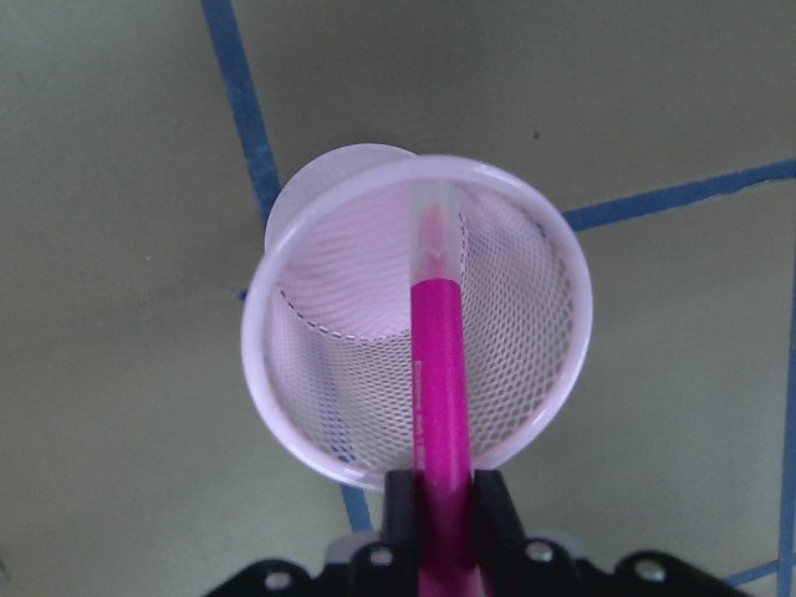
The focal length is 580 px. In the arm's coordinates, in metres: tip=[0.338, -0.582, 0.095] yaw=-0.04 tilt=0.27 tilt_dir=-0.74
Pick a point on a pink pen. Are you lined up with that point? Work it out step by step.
Pink pen: at (449, 572)
Spot straight below the gripper: (443, 506)
Gap right in the image ≈ -0.006 m
Gap up in the image ≈ 0.002 m
Image right, in the arm's axes = (cos(yaw), sin(yaw)) = (cos(-0.04), sin(-0.04)) = (0.999, -0.040)
Image up, in the arm's axes = (-sin(yaw), cos(yaw)) = (0.040, 0.999)
Move = gap right * image right + gap up * image up = -0.006 * (0.999, -0.040) + 0.002 * (0.040, 0.999) = (-0.006, 0.002) m
Goal = tip + move = (0.338, -0.582) + (-0.006, 0.002) = (0.332, -0.580) m
Distance to move = sqrt((-0.006)^2 + 0.002^2) = 0.006 m
Lined up (within 0.02 m)? 0.006 < 0.02, so yes
